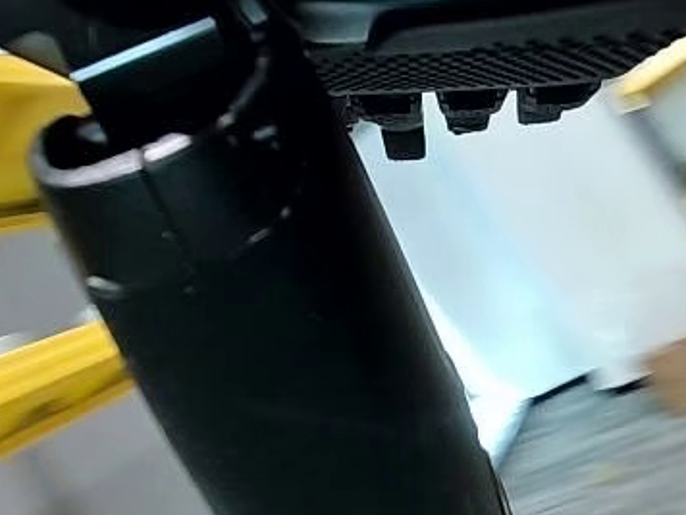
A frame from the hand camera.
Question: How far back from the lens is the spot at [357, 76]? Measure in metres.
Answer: 0.071 m, roughly.

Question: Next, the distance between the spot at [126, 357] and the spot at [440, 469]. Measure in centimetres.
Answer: My estimate is 3.8 cm.

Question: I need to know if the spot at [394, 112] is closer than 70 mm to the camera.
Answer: no

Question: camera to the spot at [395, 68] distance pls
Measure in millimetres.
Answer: About 69 mm from the camera.

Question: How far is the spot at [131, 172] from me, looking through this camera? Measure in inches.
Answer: I'd estimate 2.1 in.

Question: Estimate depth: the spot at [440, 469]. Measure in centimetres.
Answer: Estimated at 7.0 cm.

